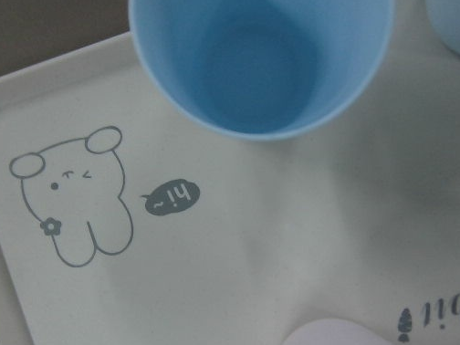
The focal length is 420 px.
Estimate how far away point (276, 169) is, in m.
0.21
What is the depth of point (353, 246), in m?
0.21
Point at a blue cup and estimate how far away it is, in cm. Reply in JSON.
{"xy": [261, 65], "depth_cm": 20.1}
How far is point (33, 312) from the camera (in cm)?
21.8
